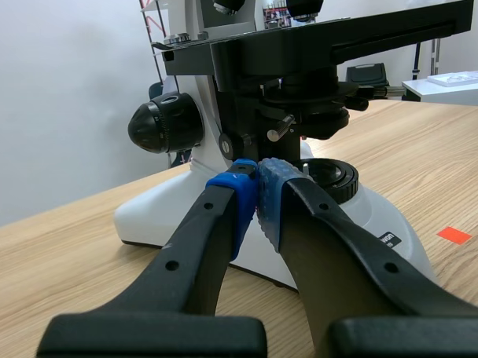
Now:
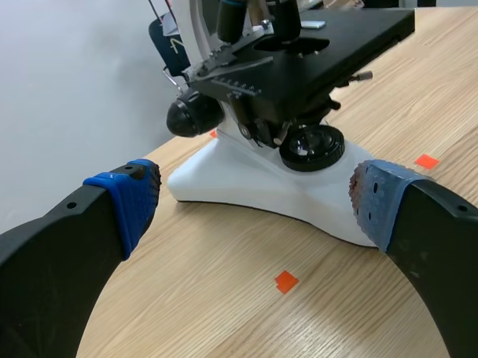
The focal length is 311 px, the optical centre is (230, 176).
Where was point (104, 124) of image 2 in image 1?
[80, 169]
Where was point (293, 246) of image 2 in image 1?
[270, 324]
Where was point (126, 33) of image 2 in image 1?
[128, 88]
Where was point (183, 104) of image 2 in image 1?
[155, 107]
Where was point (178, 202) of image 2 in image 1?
[124, 243]
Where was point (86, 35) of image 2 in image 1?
[87, 80]
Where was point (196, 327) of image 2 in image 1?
out of view
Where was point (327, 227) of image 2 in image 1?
hidden
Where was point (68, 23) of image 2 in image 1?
[72, 64]
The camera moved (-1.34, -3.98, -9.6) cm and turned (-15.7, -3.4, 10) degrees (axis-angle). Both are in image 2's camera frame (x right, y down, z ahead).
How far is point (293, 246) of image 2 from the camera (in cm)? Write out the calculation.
Match in image 1: (270, 324)
Lens distortion: small
Corrected for the turn = (270, 324) rotated by (15.7, 3.4, -10) degrees = (301, 221)
Shift in y = 221 − 246 = -25 px
Pixels from centre = 221 − 176 = 45 px
Depth = (focal length × move down − pixels from centre × move ahead) ÷ shift = (311 × (-3.98) − 45 × (-9.6)) ÷ (-25) = (-1237.78 − (-432)) ÷ (-25) = -805.78 ÷ (-25) = 32.2 cm
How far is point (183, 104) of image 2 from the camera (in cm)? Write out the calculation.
Match in image 1: (155, 107)
Lens distortion: small
Corrected for the turn = (155, 107) rotated by (15.7, 3.4, -10) degrees = (148, 26)
Shift in y = 26 − 104 = -78 px
Pixels from centre = 26 − 176 = -150 px
Depth = (focal length × move down − pixels from centre × move ahead) ÷ shift = (311 × (-3.98) − (-150) × (-9.6)) ÷ (-78) = (-1237.78 − 1440) ÷ (-78) = -2677.78 ÷ (-78) = 34.3 cm
